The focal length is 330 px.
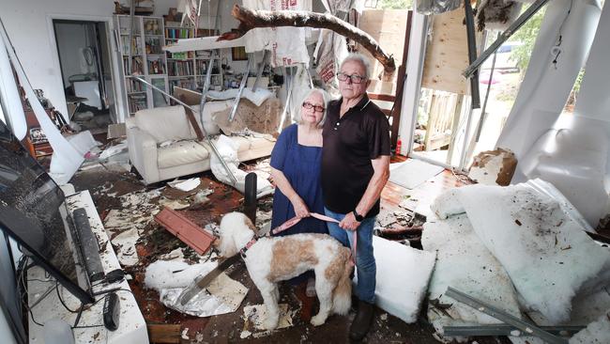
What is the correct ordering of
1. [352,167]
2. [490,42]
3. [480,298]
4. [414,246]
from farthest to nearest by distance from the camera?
[490,42] > [414,246] > [480,298] > [352,167]

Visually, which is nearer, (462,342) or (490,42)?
(462,342)

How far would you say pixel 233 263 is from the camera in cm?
238

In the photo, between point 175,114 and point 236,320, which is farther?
point 175,114

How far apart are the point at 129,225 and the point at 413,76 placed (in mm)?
4072

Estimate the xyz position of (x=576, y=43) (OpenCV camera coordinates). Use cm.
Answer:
(248, -117, 298)

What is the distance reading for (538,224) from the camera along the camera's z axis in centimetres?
205

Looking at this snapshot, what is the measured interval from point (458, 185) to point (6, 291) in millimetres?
4264

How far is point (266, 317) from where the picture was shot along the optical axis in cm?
204

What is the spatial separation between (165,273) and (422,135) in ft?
14.7

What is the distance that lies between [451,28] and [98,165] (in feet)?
16.6

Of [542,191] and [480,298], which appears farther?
[542,191]

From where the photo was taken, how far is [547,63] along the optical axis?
3.17m

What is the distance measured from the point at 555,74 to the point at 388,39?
2369 millimetres

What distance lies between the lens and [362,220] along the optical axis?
175 centimetres

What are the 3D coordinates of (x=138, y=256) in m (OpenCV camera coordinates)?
(-1.35, 0.68, 2.63)

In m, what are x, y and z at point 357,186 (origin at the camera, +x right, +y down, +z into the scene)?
(0.27, 0.08, 1.71)

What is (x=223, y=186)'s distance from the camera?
3969 mm

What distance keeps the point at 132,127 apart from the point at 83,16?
2853mm

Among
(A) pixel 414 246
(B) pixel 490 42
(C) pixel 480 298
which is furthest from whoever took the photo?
(B) pixel 490 42

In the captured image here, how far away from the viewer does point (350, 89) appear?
1579 millimetres

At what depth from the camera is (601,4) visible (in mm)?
2885

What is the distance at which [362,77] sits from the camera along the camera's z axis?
1.57 meters
